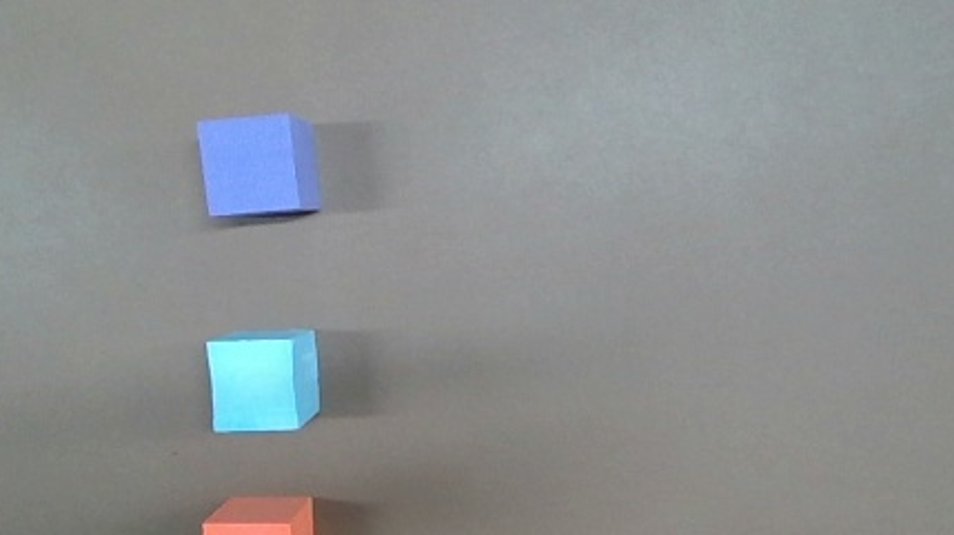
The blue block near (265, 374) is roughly 7.1 centimetres across.
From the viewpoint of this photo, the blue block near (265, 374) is 56.0 centimetres away.
